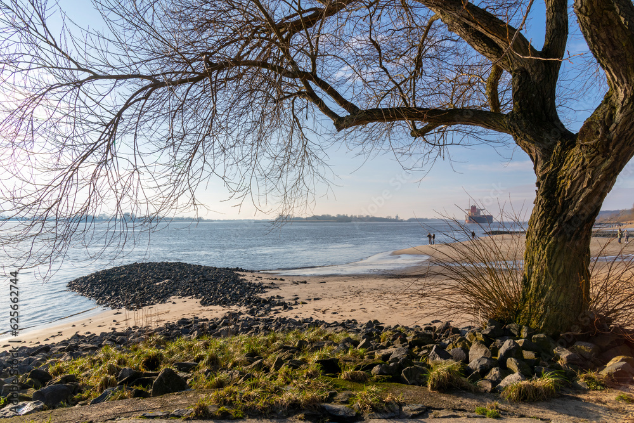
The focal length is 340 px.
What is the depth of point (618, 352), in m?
3.988
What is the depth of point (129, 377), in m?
3.879
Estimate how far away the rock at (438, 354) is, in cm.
397.5
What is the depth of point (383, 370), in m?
3.666
